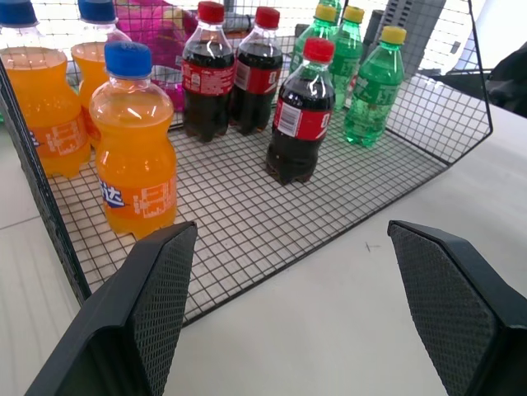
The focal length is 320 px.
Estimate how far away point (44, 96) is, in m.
0.272
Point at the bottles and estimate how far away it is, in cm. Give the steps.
Pixel: (136, 148)
Edges: (98, 144), (167, 135)
Size in pixels = sqrt((167 - 98)^2 + (144 - 135)^2) = 70 px
True size: about 4.8 cm
Distance from the camera = focal length * true size / size in pixels = 320 * 4.8 / 70 = 21.9 cm
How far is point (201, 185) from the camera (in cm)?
36.1
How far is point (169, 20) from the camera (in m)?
0.436
